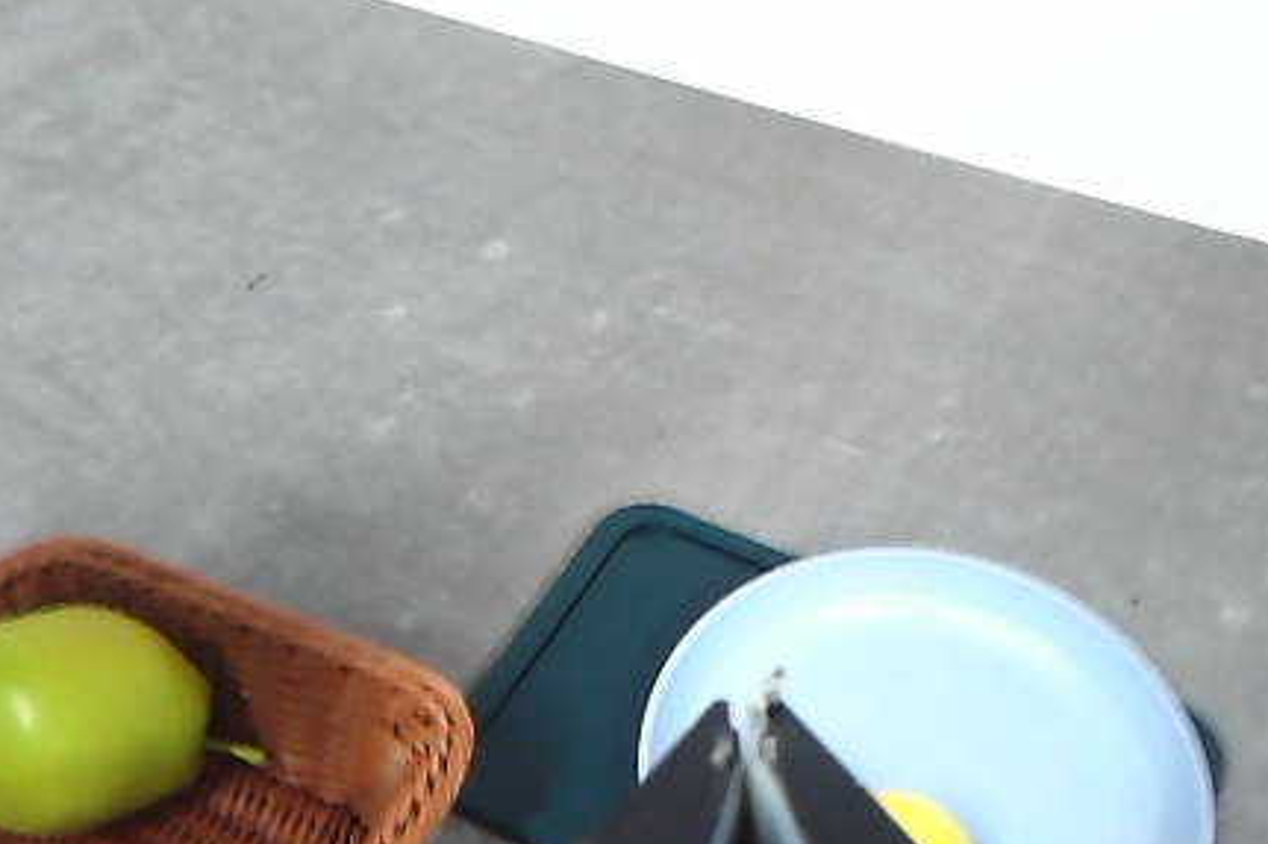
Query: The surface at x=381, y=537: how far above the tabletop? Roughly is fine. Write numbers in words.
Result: Zero centimetres
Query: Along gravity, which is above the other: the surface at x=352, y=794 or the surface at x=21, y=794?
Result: The surface at x=21, y=794
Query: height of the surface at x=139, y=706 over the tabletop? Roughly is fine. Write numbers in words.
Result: Seven centimetres
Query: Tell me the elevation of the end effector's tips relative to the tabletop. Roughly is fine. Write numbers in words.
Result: Thirty-two centimetres
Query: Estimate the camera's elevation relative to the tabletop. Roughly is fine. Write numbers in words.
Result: Forty-three centimetres
